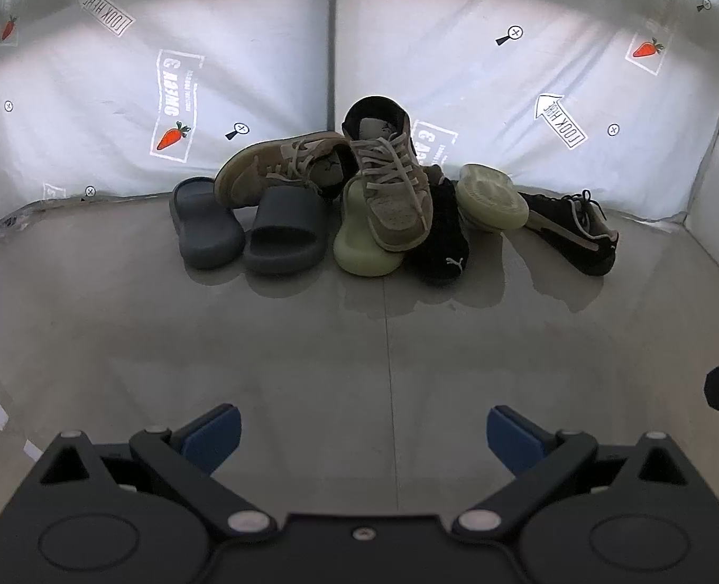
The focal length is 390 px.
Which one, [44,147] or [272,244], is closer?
[272,244]

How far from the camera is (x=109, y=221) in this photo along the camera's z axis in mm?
664

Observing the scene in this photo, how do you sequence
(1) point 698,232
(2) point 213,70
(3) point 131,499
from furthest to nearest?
1. (1) point 698,232
2. (2) point 213,70
3. (3) point 131,499

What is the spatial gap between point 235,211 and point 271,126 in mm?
166

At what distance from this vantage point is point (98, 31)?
0.482m

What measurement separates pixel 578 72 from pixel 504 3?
0.189 meters

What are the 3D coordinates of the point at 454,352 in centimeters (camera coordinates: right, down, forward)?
(10.6, 6.7, 43.4)

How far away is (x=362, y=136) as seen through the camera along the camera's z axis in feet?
1.754

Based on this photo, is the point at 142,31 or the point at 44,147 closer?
the point at 142,31

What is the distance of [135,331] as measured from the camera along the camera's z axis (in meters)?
0.445

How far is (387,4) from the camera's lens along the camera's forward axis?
0.516 m

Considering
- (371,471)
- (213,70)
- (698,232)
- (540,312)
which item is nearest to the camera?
(371,471)

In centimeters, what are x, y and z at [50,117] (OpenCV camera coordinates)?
(-63.9, -37.1, 57.8)

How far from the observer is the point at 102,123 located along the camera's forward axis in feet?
1.997

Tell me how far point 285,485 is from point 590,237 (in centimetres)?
53.1

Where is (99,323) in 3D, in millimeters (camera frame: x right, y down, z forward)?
(-351, 38, 453)

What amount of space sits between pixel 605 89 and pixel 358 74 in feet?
1.534

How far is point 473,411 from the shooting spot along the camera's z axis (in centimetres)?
37.4

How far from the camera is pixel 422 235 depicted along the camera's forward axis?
51.0cm

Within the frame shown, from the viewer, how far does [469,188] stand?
21.91 inches

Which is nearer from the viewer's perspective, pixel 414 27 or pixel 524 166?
pixel 414 27

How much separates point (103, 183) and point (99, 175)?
21 millimetres

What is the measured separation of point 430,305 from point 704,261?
0.687m
